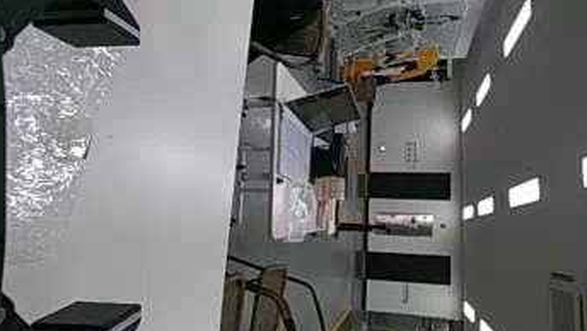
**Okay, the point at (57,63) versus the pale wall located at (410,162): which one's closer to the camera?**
The point at (57,63)

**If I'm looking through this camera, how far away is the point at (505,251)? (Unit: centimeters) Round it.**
557 centimeters

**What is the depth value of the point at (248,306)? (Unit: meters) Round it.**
2.70 meters

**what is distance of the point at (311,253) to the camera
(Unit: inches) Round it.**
205 inches

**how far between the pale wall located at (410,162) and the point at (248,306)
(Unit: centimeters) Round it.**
770 centimeters

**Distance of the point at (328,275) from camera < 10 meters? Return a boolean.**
True

